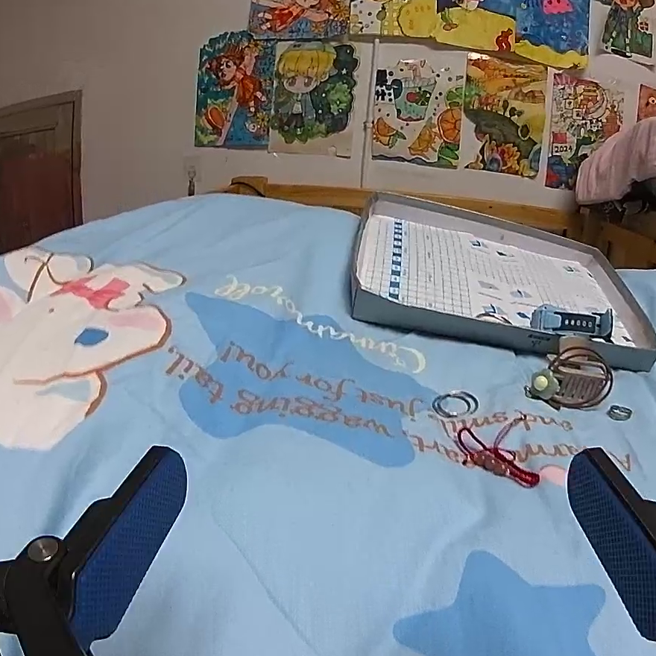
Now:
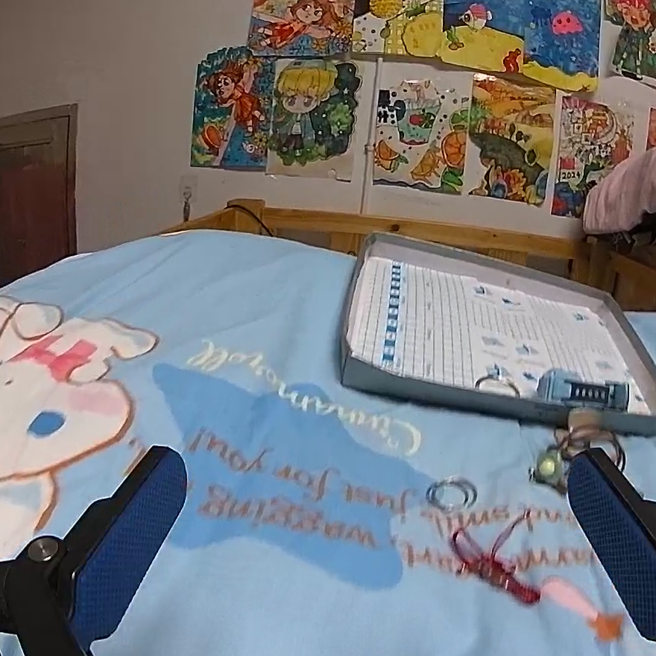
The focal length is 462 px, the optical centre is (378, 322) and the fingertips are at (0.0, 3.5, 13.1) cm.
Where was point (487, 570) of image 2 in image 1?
[490, 460]
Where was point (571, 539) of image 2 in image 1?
[564, 438]
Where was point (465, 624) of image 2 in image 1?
[473, 497]
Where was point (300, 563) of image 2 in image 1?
[324, 443]
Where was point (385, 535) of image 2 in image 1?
[397, 428]
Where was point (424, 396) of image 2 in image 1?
[427, 328]
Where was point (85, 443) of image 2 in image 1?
[128, 350]
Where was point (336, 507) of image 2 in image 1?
[353, 406]
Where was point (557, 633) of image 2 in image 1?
[557, 508]
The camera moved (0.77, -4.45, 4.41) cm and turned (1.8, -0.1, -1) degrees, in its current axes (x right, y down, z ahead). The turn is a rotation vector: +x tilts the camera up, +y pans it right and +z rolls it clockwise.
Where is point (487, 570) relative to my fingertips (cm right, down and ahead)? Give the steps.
Same point in image 1: (490, 460)
Lens distortion: too large to triangulate
Depth by eye ~ 23.4 cm
Right of the camera ~ 6.3 cm
Down from the camera ~ 14.4 cm
Offset = (right, down, depth) - fingertips = (6.3, 14.4, 23.4) - (0.0, 3.5, 13.1) = (6.3, 10.9, 10.3) cm
Between the fingers? no
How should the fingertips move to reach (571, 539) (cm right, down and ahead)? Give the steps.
Same point in image 1: (564, 438)
Lens distortion: too large to triangulate
Depth by eye ~ 25.4 cm
Right of the camera ~ 12.4 cm
Down from the camera ~ 14.0 cm
Offset = (right, down, depth) - fingertips = (12.4, 14.0, 25.4) - (0.0, 3.5, 13.1) = (12.4, 10.5, 12.3) cm
Between the fingers? no
